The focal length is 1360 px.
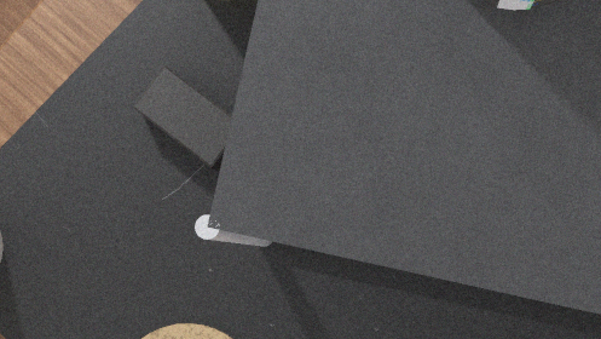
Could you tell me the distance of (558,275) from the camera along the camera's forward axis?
0.58 m

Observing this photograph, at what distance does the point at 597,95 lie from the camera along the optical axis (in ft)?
1.91

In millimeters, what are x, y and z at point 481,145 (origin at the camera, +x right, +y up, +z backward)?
(78, 10, -583)

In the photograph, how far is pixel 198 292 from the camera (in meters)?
0.83

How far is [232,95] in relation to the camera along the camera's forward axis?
2.763 feet

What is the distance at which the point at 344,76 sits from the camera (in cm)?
58.9

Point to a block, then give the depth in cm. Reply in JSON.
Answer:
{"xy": [186, 116], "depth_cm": 81.3}

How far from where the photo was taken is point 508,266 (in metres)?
0.58

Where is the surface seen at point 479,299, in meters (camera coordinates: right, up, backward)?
(0.109, -0.079, -0.822)

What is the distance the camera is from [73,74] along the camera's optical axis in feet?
2.79

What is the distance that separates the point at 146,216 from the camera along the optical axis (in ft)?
2.76
